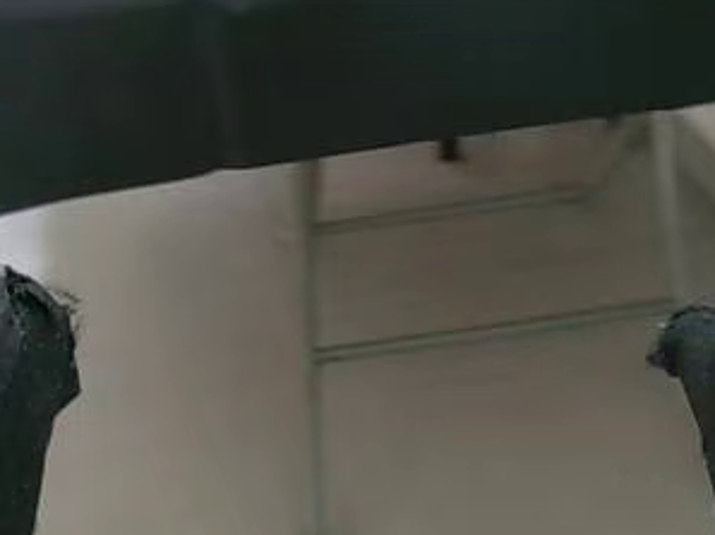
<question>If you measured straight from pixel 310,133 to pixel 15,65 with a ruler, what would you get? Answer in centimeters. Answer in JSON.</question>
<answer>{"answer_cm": 14.0}</answer>
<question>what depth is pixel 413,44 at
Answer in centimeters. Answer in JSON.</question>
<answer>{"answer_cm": 45.9}</answer>
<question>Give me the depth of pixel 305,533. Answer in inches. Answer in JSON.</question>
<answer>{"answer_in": 40.9}</answer>
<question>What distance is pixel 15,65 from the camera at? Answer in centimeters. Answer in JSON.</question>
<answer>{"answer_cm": 43.5}</answer>
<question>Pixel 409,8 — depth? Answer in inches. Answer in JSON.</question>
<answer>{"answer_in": 17.7}</answer>
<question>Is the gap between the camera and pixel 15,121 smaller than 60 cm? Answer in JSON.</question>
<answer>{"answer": true}</answer>
